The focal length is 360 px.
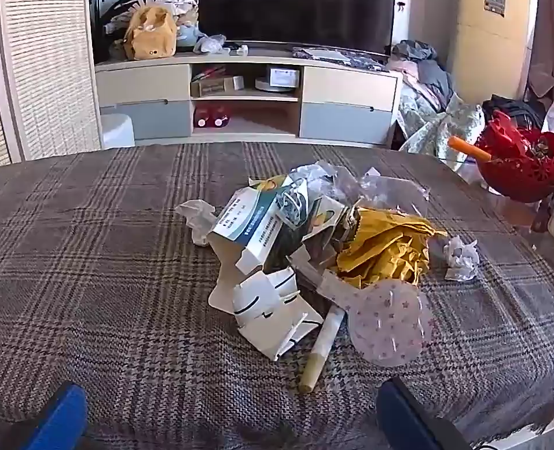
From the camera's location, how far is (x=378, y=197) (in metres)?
0.349

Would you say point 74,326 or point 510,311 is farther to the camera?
point 510,311

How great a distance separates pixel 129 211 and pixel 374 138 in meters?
1.540

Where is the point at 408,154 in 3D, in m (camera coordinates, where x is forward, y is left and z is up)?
(0.709, -0.278, 0.155)

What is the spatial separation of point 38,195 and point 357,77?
146.6 centimetres

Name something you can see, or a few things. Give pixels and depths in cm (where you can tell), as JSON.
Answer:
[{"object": "dotted clear balloon", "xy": [390, 324]}, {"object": "plaid tablecloth", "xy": [31, 280], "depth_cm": 30.8}, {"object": "crumpled yellow wrapper", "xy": [387, 251], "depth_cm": 29.7}, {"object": "paper roll", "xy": [320, 352], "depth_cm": 25.8}, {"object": "crumpled white paper ball", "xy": [462, 257], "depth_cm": 37.1}]

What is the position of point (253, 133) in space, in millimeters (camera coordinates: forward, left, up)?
(1686, 106, 443)

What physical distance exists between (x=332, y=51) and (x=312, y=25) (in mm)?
246

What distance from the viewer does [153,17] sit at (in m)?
1.402

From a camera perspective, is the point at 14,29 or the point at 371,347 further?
the point at 14,29

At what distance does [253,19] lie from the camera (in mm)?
1710

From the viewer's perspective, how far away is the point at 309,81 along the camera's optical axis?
1554 mm

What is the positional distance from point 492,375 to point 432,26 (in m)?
2.258

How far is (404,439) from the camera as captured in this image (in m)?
0.084

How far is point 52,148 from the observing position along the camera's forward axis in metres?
0.851

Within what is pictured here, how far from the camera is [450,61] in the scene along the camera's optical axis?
1.781 metres

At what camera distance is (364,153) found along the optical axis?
0.673m

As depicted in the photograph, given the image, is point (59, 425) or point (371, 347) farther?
point (371, 347)
